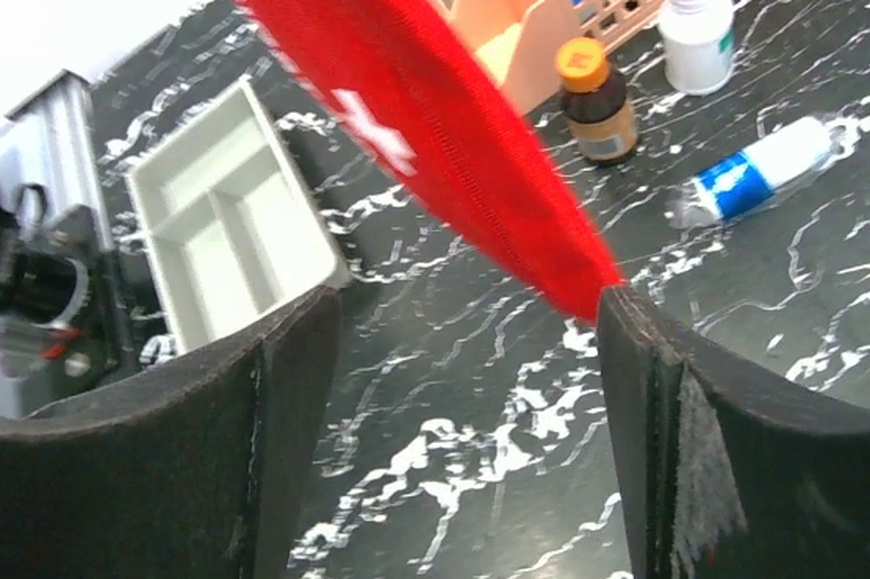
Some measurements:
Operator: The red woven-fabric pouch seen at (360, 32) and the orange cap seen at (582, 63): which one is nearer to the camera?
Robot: The red woven-fabric pouch
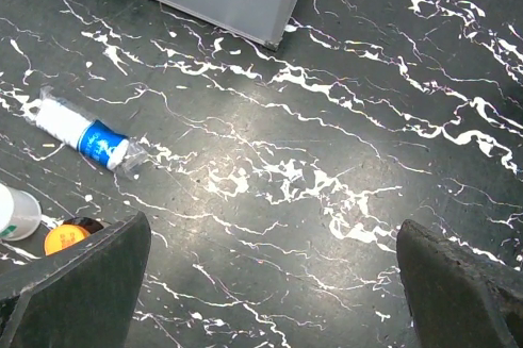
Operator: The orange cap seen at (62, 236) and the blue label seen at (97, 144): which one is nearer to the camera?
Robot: The orange cap
